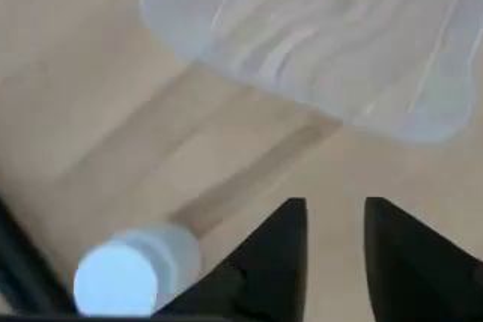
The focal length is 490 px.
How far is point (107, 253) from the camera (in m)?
0.202
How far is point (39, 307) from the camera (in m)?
0.255
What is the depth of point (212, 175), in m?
0.271
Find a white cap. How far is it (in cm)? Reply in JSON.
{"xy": [139, 268], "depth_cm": 19.9}
